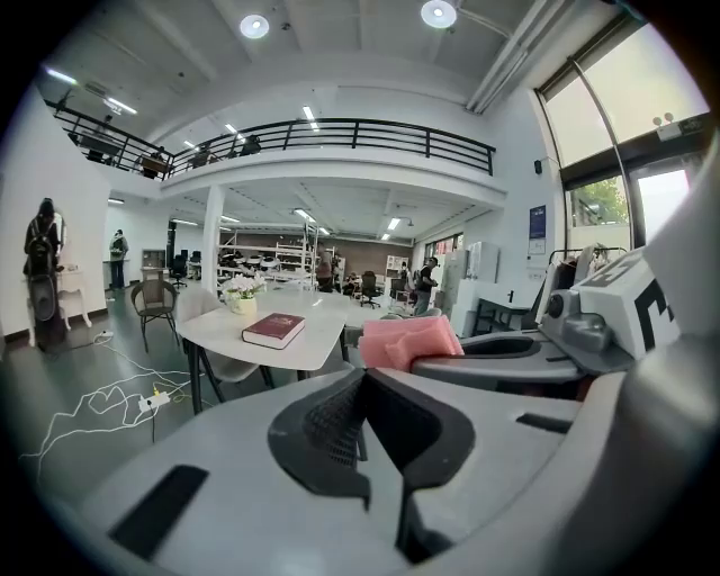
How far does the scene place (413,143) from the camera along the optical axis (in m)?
2.419

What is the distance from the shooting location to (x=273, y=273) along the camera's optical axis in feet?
8.890

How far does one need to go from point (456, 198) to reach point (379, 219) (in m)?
2.540

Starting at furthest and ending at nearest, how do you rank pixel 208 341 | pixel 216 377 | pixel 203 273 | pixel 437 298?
1. pixel 437 298
2. pixel 203 273
3. pixel 216 377
4. pixel 208 341

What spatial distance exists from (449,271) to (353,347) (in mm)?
3209

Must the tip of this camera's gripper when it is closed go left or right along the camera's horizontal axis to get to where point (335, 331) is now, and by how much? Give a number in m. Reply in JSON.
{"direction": "left", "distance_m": 0.120}

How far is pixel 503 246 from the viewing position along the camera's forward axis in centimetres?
233.7

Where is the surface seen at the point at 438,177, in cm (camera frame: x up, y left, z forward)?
(173.8, -123.5, 230.6)

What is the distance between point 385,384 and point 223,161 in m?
4.218

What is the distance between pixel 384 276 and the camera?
534.4 cm

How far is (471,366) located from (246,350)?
0.596 meters

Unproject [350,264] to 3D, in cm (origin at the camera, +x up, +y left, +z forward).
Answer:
(66.6, 32.6, 535.4)

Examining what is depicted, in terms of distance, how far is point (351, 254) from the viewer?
5.326 m

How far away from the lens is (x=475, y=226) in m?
3.170

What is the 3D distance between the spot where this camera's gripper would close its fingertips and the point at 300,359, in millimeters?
458

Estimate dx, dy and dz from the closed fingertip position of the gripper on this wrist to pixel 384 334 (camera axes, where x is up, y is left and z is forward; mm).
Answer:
(15, -10, 18)

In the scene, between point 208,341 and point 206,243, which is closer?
point 208,341

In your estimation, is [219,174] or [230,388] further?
[219,174]

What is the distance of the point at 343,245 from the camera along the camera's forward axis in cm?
531.7

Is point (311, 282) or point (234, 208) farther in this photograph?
point (234, 208)

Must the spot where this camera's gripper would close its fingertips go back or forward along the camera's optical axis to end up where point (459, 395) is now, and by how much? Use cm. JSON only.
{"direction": "back", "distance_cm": 5.0}

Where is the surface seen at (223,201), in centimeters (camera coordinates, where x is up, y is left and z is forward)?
(170.4, 278.2, 268.2)

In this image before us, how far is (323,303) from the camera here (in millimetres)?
1199

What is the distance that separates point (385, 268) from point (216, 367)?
4.985 meters

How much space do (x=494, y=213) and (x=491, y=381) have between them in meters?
3.735

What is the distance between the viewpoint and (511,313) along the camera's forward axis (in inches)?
68.72

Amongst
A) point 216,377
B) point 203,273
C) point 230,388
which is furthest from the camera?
point 203,273
